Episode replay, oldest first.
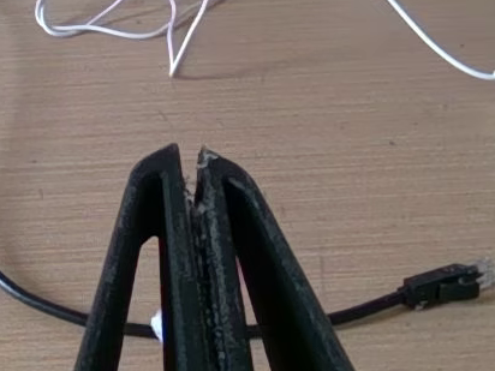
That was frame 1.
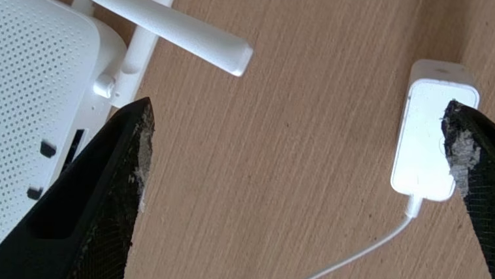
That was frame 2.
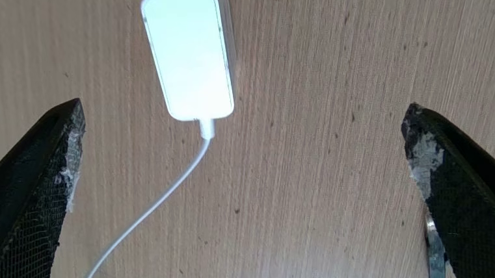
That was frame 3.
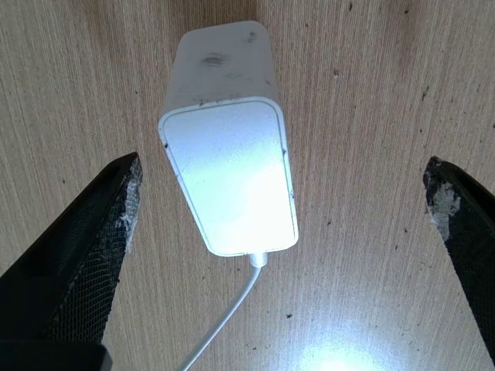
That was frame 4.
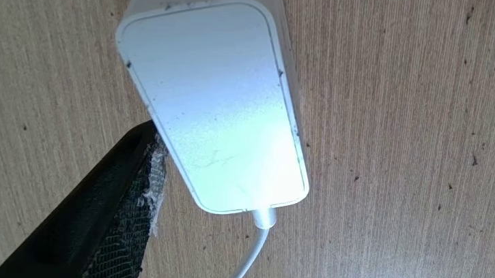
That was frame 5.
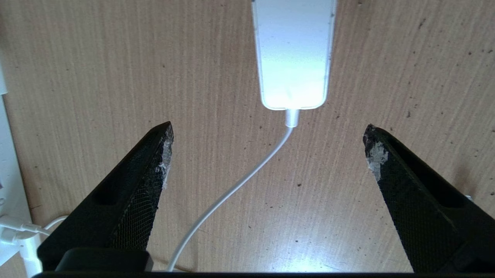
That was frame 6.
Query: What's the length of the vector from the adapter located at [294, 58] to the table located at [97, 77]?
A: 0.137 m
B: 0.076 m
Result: A: 0.137 m
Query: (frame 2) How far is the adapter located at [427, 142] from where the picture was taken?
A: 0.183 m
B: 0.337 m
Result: A: 0.183 m
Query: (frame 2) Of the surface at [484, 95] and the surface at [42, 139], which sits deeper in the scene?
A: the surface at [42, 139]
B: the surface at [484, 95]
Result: A: the surface at [42, 139]
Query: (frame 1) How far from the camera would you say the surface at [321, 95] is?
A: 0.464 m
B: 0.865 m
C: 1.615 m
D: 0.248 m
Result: A: 0.464 m
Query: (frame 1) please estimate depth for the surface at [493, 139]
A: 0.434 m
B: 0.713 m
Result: A: 0.434 m
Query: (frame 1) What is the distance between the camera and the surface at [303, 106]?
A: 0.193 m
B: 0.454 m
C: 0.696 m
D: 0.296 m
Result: B: 0.454 m
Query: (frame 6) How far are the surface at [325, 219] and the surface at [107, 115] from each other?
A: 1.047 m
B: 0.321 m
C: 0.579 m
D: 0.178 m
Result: D: 0.178 m
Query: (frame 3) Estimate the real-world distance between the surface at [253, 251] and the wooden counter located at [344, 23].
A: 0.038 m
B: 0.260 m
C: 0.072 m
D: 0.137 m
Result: D: 0.137 m
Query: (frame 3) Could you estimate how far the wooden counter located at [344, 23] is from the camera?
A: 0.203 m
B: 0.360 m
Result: A: 0.203 m
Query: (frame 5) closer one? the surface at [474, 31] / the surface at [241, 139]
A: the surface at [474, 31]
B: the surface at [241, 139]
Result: B: the surface at [241, 139]
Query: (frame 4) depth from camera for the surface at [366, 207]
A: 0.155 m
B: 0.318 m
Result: A: 0.155 m
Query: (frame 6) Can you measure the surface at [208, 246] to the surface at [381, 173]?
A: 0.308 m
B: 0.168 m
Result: B: 0.168 m
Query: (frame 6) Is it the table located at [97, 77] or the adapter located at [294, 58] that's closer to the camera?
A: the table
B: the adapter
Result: B: the adapter
